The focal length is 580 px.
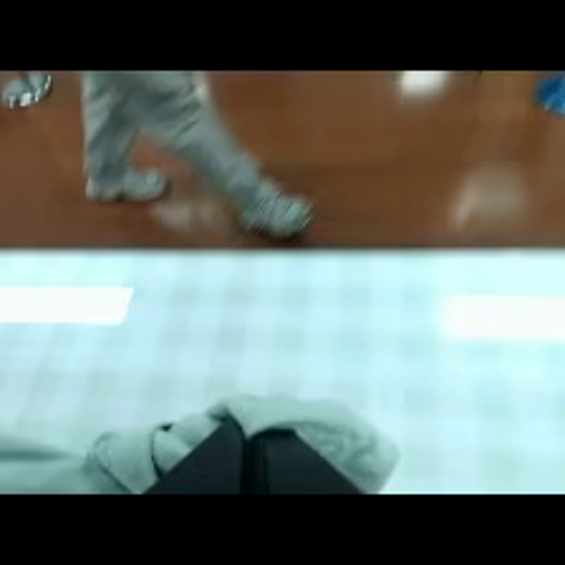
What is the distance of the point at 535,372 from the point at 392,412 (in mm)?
172

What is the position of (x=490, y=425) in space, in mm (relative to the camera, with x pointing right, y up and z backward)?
(268, -122, -633)

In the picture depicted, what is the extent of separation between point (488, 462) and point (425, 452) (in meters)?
0.064

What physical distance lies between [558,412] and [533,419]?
0.029 metres

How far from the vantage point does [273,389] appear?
700 mm

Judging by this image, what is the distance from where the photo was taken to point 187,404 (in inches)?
27.91

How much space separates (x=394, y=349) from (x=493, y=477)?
180 mm

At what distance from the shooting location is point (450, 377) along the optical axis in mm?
673

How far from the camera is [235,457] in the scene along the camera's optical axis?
153 millimetres

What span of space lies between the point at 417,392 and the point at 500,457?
10.9 cm

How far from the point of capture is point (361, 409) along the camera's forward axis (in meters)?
0.669

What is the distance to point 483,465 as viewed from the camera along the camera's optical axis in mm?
609

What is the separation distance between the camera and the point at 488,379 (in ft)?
2.180

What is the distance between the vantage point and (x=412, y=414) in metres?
0.648

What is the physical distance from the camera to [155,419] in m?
0.702

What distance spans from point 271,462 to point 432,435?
530 millimetres

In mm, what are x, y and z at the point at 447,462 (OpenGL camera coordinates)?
(215, -159, -616)

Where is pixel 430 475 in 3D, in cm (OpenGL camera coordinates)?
(19.4, -17.0, -60.8)
